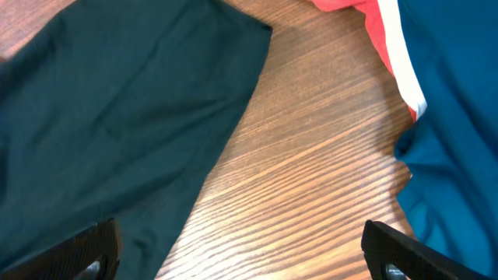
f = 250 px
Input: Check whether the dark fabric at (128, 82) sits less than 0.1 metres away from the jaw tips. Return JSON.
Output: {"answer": false}
